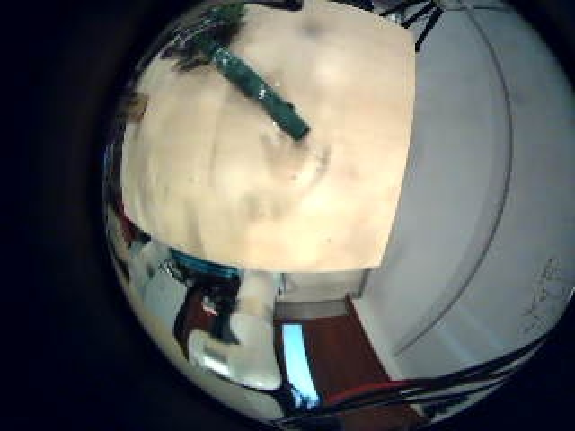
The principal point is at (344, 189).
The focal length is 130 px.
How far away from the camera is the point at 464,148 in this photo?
520 mm

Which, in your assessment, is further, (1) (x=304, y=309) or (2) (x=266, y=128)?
(1) (x=304, y=309)

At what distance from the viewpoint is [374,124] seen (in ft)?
0.90

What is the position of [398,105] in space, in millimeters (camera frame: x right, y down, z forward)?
(127, -205, 279)

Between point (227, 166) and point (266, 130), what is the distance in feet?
0.35

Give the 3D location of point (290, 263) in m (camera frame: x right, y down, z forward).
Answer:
(-0.137, 0.181, 0.293)

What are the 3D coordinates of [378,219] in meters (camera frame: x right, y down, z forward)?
(0.085, 0.078, 0.338)

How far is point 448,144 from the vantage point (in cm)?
61.3

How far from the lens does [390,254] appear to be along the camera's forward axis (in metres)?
1.02

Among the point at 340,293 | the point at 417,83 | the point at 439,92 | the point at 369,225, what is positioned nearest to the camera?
the point at 369,225

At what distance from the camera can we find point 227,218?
22.7 cm

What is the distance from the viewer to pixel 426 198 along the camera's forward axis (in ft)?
2.47

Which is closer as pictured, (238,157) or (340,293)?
(238,157)

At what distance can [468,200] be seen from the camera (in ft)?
1.64

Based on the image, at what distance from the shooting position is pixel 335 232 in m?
0.31

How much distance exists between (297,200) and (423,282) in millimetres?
895

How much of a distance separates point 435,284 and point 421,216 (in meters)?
0.43

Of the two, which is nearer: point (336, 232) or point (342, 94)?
point (342, 94)

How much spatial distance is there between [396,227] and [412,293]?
51.1 centimetres

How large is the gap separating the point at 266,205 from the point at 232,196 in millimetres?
76

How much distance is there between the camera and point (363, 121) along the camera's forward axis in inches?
10.52

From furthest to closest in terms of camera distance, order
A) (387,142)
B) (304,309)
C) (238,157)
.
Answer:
1. (304,309)
2. (387,142)
3. (238,157)

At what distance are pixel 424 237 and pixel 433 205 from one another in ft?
0.69
